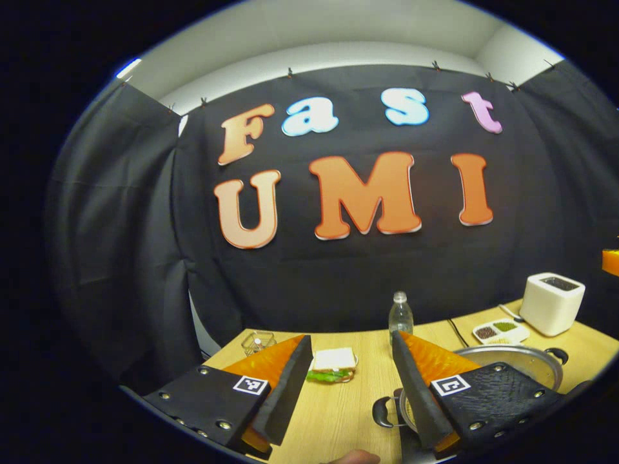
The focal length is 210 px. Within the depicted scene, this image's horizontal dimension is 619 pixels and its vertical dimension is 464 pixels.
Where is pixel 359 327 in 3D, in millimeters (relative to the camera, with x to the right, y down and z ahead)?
(177, 422, 692)

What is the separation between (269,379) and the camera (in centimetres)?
8.0

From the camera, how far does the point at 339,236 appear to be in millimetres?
673

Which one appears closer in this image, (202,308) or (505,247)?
(505,247)

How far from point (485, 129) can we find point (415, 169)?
16.00 inches

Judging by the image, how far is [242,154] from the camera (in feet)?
2.508

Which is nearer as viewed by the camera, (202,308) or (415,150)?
(415,150)

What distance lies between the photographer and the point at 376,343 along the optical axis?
0.540 meters

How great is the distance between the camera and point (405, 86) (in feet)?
1.799

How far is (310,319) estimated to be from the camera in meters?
0.739

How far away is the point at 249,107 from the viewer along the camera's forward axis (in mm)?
745

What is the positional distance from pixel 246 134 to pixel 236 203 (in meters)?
0.337

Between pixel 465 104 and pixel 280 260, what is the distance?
1.040 meters

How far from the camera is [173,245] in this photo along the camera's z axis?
0.802 meters

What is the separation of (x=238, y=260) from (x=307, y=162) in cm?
50.8

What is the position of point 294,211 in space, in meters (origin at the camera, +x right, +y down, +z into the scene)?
(-0.054, -0.082, 0.709)
